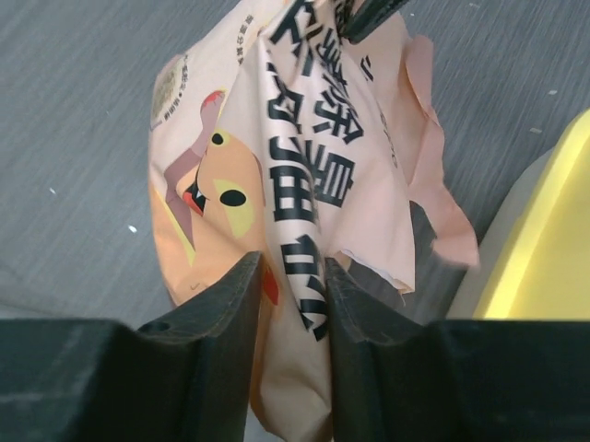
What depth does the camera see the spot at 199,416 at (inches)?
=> 2.4
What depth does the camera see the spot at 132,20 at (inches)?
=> 11.3
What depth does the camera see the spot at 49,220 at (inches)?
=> 10.0
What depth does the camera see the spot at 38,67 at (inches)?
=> 10.6
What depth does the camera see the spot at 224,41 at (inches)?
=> 7.1
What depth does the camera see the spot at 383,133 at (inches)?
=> 6.2
